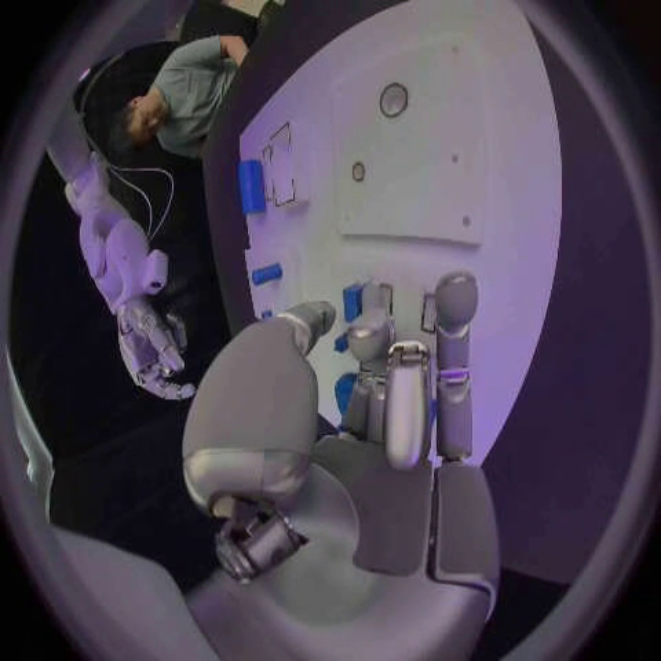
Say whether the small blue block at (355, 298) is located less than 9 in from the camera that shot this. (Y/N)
Y
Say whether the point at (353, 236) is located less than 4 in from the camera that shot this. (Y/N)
N
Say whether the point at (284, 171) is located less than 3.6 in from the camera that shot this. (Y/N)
N
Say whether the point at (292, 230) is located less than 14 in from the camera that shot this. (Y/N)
Y
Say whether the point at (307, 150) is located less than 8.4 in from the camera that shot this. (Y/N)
Y
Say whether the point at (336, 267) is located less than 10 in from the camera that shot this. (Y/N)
Y
